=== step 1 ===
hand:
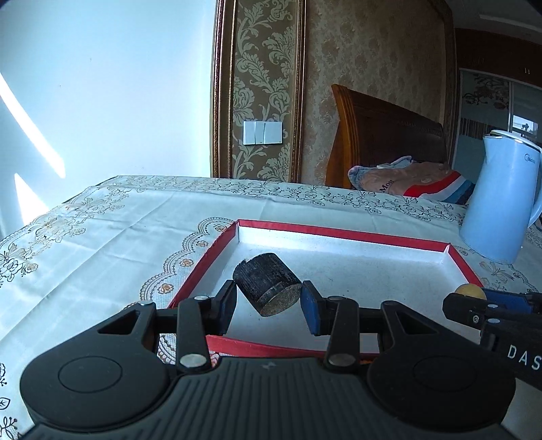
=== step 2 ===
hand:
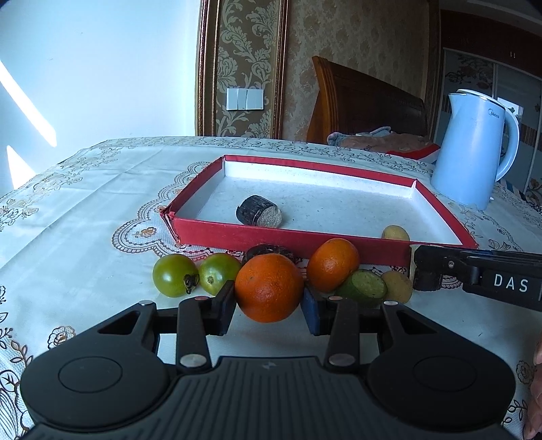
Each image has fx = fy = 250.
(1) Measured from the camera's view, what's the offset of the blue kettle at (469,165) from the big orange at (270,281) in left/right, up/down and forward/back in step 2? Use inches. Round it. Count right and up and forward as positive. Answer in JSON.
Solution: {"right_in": 15, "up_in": 6, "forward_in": 9}
